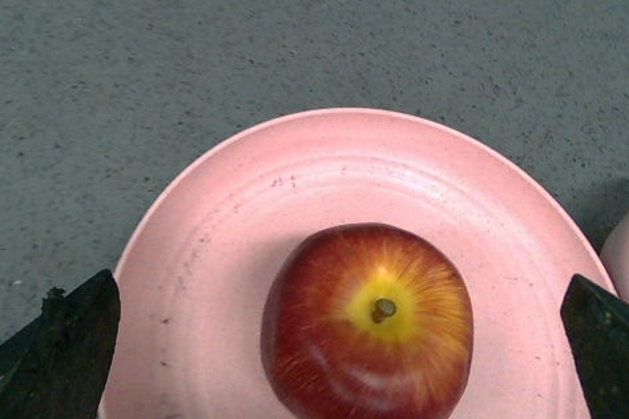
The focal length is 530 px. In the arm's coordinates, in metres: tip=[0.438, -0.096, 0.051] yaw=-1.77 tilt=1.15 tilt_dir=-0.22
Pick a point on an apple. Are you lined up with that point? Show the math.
Apple: pixel (369, 323)
Where the gripper would land if it went straight down: (299, 407)
Offset right in the image ≈ 0.021 m
Offset up in the image ≈ 0.023 m
Image right, in the arm's axes = (cos(yaw), sin(yaw)) = (cos(-1.77), sin(-1.77)) = (-0.198, -0.980)
Image up, in the arm's axes = (-sin(yaw), cos(yaw)) = (0.980, -0.198)
Move = offset right × image right + offset up × image up = 0.021 × (-0.198, -0.980) + 0.023 × (0.980, -0.198) = (0.018, -0.025) m
Goal = tip + move = (0.438, -0.096) + (0.018, -0.025) = (0.456, -0.121) m
Length of the move = √(0.018² + (-0.025)²) = 0.031 m
Lined up (within 0.02 m)? 0.031 ≥ 0.02, so no
